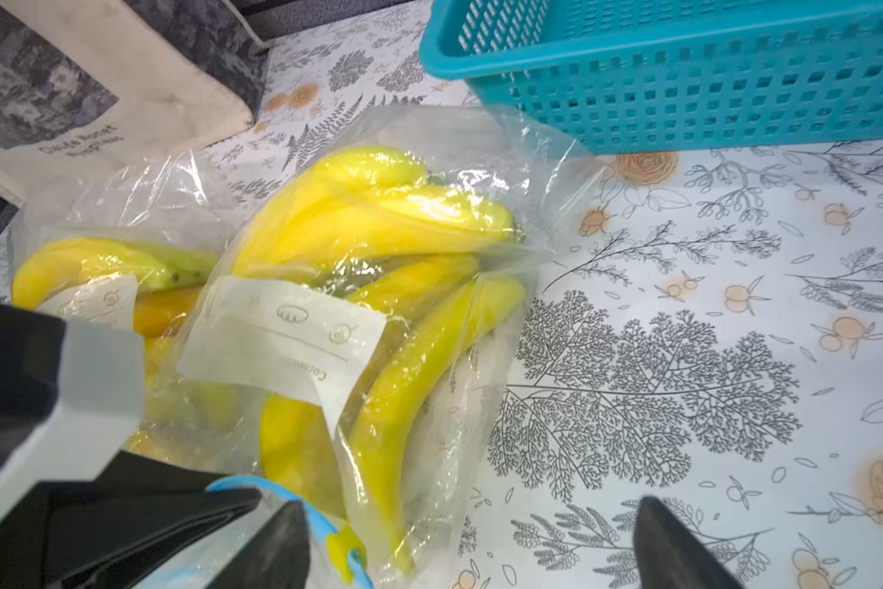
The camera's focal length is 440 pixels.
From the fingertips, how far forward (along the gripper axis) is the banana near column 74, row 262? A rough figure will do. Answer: About 21 centimeters.
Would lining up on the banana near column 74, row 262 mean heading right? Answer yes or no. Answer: No.
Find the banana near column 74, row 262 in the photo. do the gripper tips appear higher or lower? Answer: Lower.
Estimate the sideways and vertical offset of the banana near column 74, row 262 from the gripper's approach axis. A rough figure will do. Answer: Left 28 centimeters; down 4 centimeters.
